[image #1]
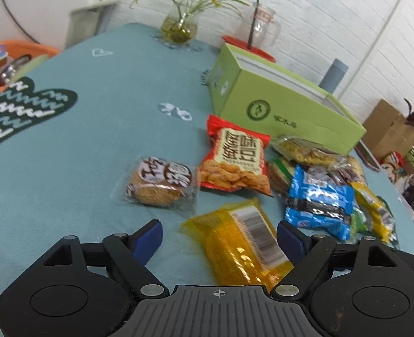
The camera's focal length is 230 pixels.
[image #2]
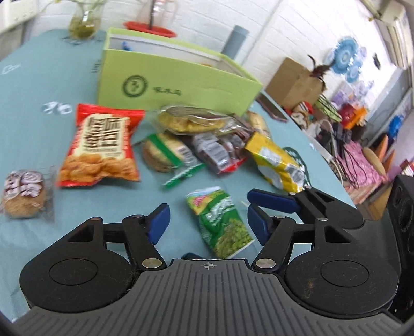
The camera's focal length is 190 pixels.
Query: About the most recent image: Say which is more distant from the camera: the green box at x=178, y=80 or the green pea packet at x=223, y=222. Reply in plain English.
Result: The more distant is the green box.
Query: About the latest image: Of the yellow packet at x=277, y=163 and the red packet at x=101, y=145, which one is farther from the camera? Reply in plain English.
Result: The farther one is the yellow packet.
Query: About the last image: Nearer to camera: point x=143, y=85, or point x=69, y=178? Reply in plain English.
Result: point x=69, y=178
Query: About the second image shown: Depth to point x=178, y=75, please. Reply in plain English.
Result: About 25.4 cm from the camera.
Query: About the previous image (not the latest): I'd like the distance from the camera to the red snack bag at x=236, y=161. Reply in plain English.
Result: Close to 24.2 cm.
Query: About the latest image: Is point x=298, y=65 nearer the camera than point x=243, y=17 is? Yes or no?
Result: no
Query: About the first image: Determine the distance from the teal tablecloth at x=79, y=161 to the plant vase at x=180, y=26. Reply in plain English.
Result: It comes to 54.9 cm.
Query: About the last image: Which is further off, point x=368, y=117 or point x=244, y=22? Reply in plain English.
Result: Point x=368, y=117 sits farther back.
